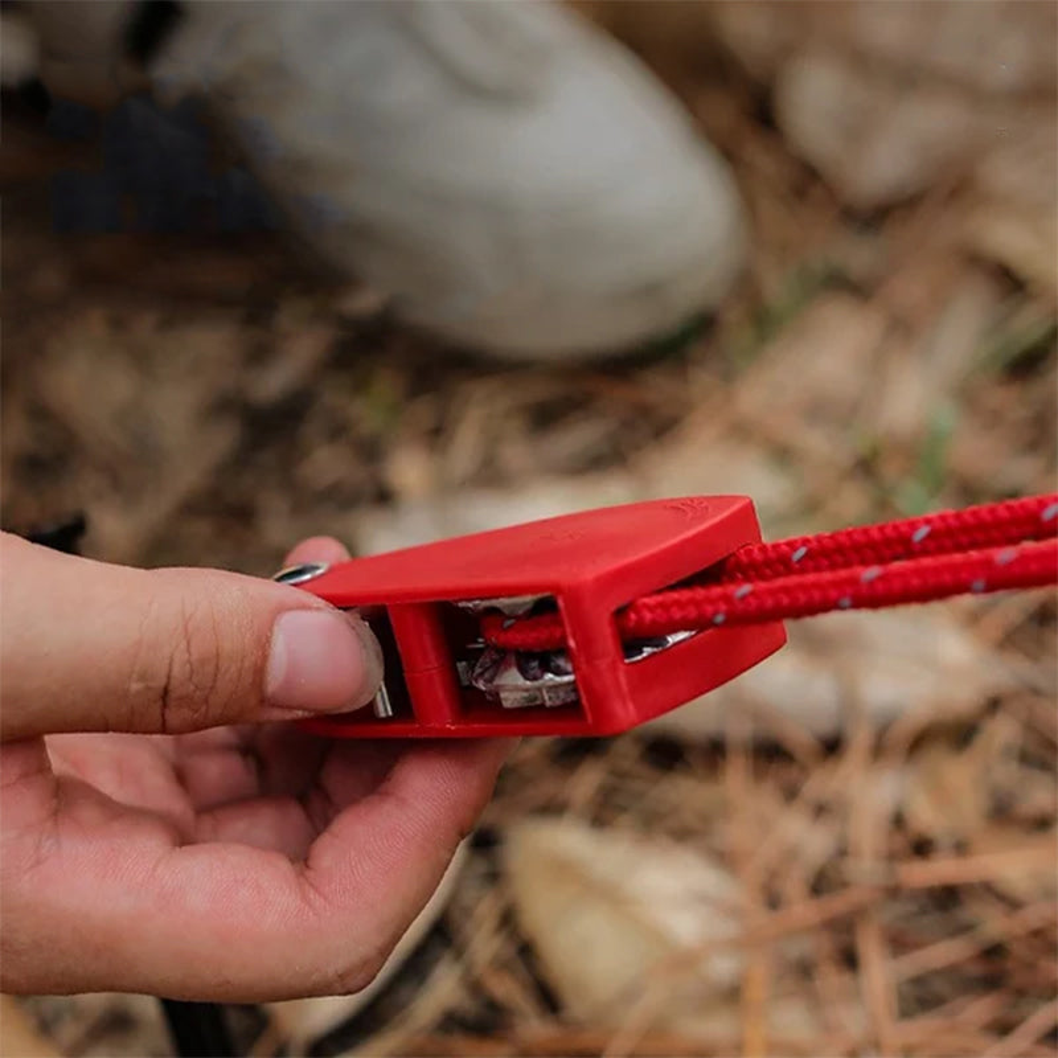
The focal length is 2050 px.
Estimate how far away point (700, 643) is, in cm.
27.6
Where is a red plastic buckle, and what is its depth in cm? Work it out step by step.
Pixel: (581, 599)
Edges: (307, 722), (779, 623)
Span in pixels = sqrt((779 - 307)^2 + (722 - 623)^2) = 482 px
Physical span: about 6.6 cm
Depth = focal length * physical span / span in pixels = 2050 * 6.6 / 482 = 28.1 cm
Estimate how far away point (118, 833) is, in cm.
29.1
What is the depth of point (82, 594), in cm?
26.9
